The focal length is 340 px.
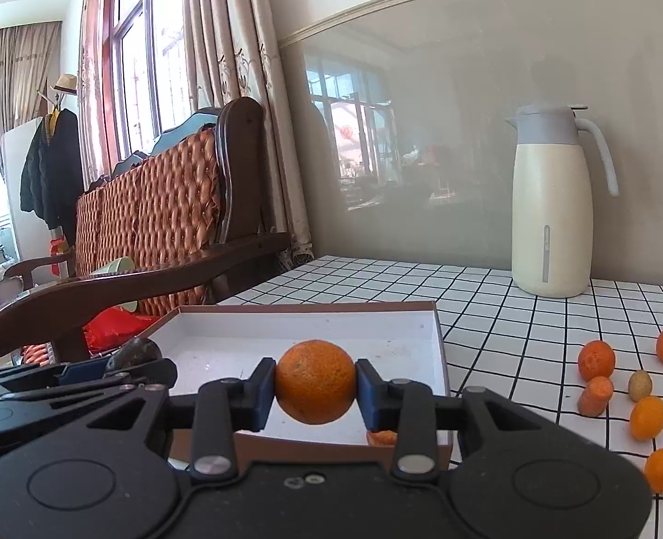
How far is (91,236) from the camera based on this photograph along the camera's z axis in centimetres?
138.5

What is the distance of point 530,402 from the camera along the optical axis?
0.242 m

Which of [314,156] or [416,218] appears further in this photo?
[314,156]

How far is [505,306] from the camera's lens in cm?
42.1

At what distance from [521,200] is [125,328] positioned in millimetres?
841

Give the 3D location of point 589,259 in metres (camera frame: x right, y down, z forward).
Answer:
(0.375, -0.019, 0.400)

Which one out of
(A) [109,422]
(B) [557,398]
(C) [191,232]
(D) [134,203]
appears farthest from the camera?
(D) [134,203]

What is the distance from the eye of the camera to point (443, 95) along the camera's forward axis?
56.1cm

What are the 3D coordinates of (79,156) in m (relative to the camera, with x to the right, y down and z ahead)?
(-1.608, -0.755, 1.707)

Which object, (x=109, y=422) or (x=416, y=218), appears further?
(x=416, y=218)

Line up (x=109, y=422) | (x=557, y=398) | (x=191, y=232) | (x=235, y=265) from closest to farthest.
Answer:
(x=109, y=422) → (x=557, y=398) → (x=235, y=265) → (x=191, y=232)

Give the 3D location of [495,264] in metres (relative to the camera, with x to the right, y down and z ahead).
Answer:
(0.303, -0.011, 0.590)

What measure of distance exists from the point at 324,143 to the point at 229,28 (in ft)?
1.419

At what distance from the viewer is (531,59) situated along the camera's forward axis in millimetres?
438

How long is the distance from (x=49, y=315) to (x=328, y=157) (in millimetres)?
639

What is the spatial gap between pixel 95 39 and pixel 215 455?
2434 millimetres

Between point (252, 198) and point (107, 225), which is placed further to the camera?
point (107, 225)

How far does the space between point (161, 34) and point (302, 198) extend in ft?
4.273

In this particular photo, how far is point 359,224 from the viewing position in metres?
0.758

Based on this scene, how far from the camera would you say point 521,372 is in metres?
0.284

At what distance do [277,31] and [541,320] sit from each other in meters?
0.864

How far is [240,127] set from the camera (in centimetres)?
71.3

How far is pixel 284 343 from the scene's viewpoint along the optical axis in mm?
399
